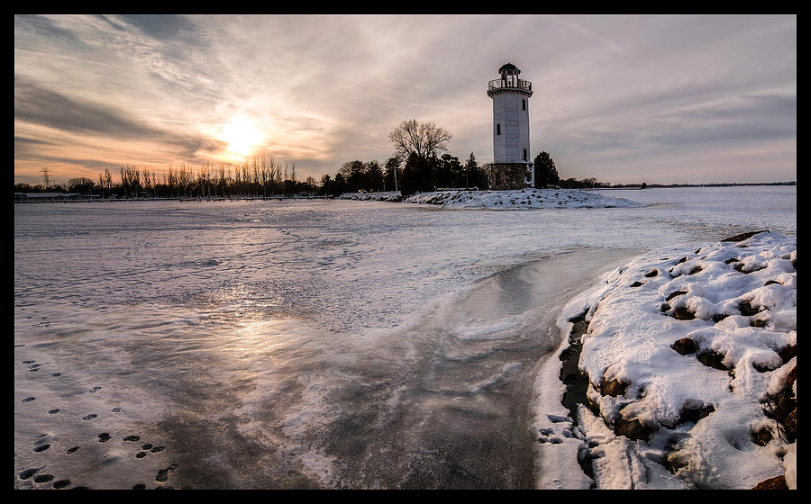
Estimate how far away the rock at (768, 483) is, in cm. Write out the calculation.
Opposite edges: (751, 489), (788, 489)
Actual size ≈ 19.8 cm
Size in pixels = 788 - 751 = 37 px
Focal length ≈ 380 px
Depth = focal length · actual size / size in pixels = 380 · 19.8 / 37 = 203.4 cm
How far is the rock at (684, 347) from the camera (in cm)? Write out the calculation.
Opposite edges: (672, 349), (697, 343)
Actual size ≈ 22.6 cm
Size in pixels = √((697 - 672)² + (349 - 343)²) = 26 px
Depth = focal length · actual size / size in pixels = 380 · 22.6 / 26 = 330.3 cm
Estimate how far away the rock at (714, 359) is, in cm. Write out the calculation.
Opposite edges: (697, 358), (727, 367)
Actual size ≈ 25.4 cm
Size in pixels = √((727 - 697)² + (367 - 358)²) = 31 px
Depth = focal length · actual size / size in pixels = 380 · 25.4 / 31 = 311.4 cm
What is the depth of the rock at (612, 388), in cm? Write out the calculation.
Opposite edges: (599, 387), (627, 387)
Actual size ≈ 23.2 cm
Size in pixels = 627 - 599 = 28 px
Depth = focal length · actual size / size in pixels = 380 · 23.2 / 28 = 314.9 cm
